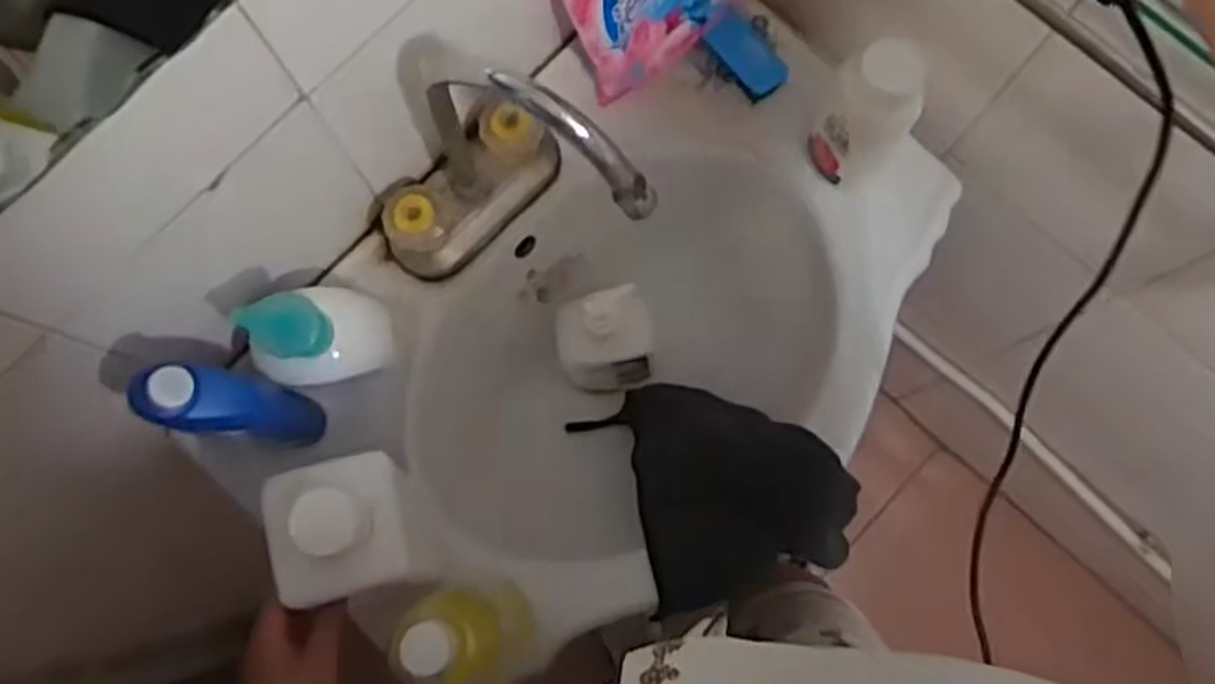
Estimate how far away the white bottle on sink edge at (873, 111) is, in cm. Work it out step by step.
Edges: (920, 52), (813, 166)
True span ≈ 12.1 cm
Span in pixels = √((920 − 813)² + (166 − 52)²) = 156 px
Focal length ≈ 960 px
Distance = focal length × true span / span in pixels = 960 × 12.1 / 156 = 74.5 cm
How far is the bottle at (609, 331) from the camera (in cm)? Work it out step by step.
Edges: (611, 287), (610, 392)
True span ≈ 9.4 cm
Span in pixels = √((611 − 610)² + (392 − 287)²) = 105 px
Distance = focal length × true span / span in pixels = 960 × 9.4 / 105 = 85.9 cm
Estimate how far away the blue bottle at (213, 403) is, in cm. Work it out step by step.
Edges: (126, 393), (325, 414)
True span ≈ 13.8 cm
Span in pixels = √((325 − 126)² + (414 − 393)²) = 200 px
Distance = focal length × true span / span in pixels = 960 × 13.8 / 200 = 66.2 cm
